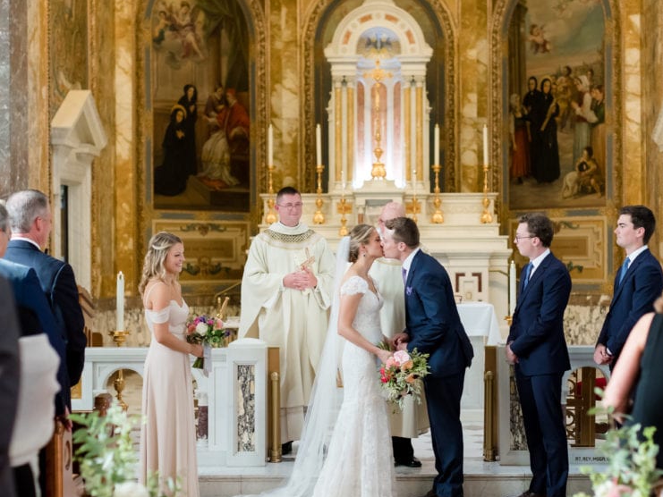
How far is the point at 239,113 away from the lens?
50.8 feet

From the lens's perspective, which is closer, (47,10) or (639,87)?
(47,10)

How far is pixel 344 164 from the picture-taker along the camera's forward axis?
46.6ft

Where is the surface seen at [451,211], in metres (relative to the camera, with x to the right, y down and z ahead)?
(1.54, -0.48, 13.87)

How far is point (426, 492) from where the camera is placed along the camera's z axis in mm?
7290

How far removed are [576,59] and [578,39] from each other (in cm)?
27

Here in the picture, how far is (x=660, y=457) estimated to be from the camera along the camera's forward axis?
3869mm

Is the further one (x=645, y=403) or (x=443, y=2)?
(x=443, y=2)

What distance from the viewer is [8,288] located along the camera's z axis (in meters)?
2.61

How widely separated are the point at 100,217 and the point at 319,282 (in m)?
5.82

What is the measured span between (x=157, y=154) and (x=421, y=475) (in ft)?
27.5

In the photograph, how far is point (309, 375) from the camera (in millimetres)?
8243

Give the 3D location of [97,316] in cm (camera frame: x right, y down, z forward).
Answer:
(-278, 81, 1295)

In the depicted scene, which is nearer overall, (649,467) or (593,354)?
(649,467)

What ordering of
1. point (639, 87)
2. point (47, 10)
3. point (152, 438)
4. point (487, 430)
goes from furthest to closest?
1. point (639, 87)
2. point (47, 10)
3. point (487, 430)
4. point (152, 438)

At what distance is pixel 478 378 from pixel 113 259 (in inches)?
226

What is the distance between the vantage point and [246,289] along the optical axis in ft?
27.7

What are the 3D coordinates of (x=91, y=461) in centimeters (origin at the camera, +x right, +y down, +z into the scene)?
(-80, 71, 363)

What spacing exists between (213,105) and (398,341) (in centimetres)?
889

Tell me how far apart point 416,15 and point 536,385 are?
1011cm

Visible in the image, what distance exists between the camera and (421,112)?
14.3 meters

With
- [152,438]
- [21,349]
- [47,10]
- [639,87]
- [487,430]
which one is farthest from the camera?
[639,87]

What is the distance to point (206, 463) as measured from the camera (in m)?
7.60
